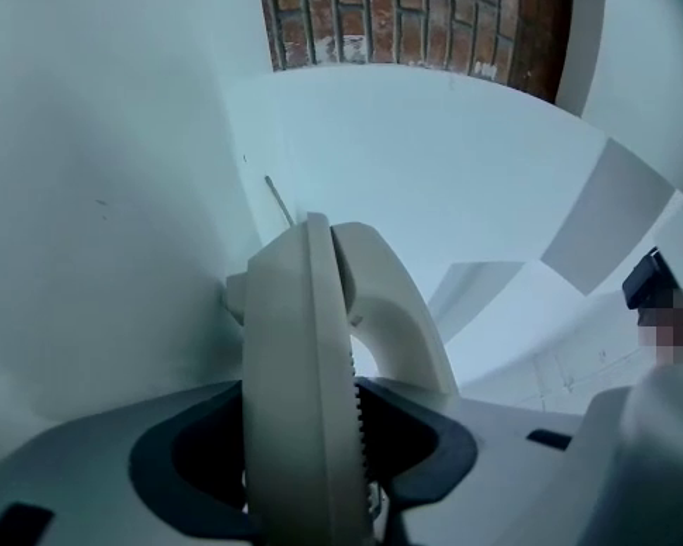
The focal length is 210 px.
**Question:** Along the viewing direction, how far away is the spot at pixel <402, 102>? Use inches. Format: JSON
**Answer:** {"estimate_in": 10.9}

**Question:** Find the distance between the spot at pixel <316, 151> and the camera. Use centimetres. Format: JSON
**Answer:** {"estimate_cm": 32.7}

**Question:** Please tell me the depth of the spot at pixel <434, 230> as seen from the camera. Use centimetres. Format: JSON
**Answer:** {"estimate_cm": 47.0}

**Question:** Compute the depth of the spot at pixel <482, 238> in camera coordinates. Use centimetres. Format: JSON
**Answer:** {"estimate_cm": 49.5}

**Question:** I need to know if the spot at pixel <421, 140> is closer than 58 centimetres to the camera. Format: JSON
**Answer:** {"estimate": true}

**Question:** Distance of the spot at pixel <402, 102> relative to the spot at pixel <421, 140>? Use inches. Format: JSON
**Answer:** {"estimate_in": 2.8}

